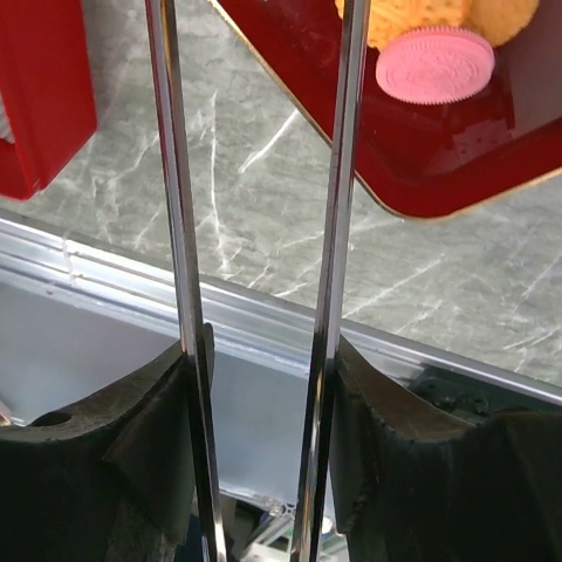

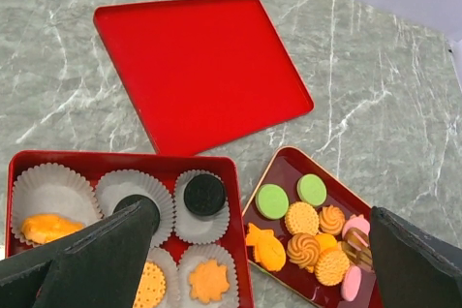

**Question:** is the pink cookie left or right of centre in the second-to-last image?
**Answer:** right

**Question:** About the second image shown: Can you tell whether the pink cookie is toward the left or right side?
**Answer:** right

